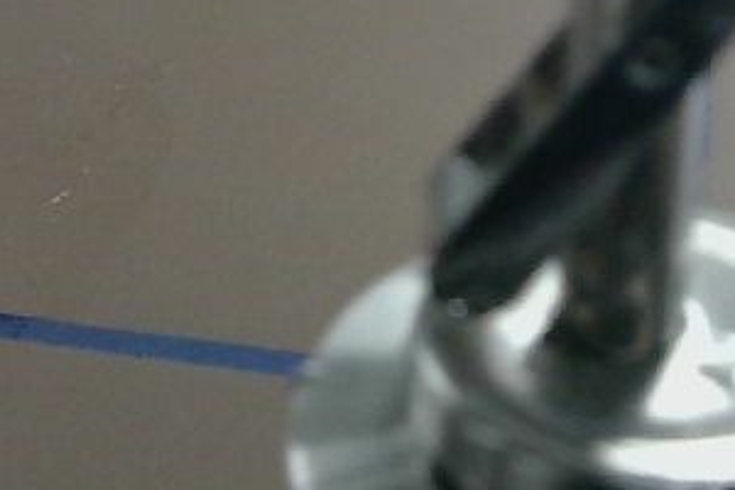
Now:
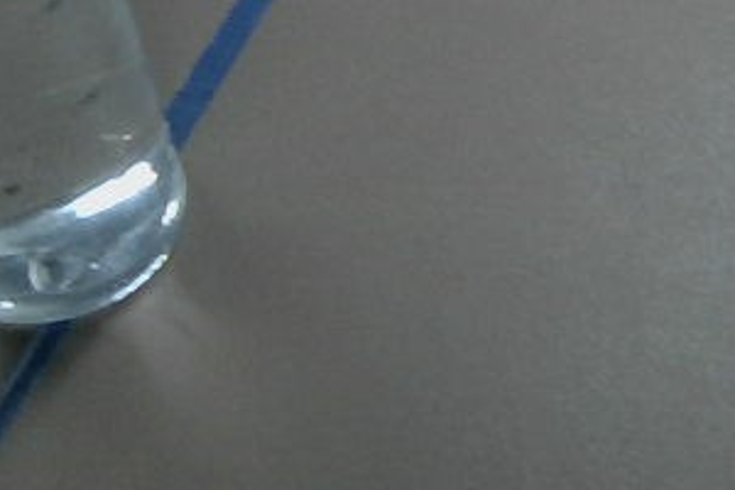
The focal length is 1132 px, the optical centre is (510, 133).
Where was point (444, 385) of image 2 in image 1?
out of view
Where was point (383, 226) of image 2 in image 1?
out of view
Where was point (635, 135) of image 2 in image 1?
out of view
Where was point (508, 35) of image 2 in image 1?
out of view
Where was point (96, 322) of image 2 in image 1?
out of view
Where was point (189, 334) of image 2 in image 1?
out of view
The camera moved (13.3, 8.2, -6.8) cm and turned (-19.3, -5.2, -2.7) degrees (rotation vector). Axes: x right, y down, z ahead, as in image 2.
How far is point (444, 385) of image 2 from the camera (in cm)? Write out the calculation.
In image 1: out of view, so can't triangulate
Depth ≈ 24.9 cm
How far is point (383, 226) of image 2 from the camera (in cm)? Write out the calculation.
In image 1: out of view, so can't triangulate
Depth ≈ 27.6 cm
